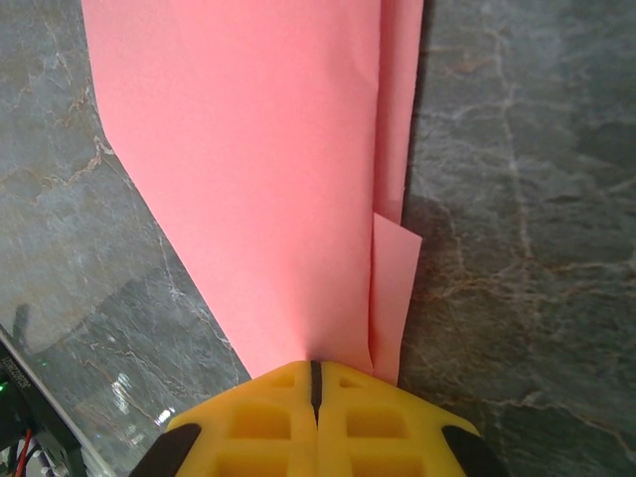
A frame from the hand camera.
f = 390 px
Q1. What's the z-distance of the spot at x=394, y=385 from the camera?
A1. 8.0 cm.

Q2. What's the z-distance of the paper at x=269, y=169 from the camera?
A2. 7.9 cm.

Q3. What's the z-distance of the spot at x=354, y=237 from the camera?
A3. 7.2 cm.

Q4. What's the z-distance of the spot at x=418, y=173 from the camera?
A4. 6.3 cm.

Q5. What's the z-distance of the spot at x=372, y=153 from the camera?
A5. 6.4 cm.

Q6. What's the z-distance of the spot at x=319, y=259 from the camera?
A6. 7.9 cm.

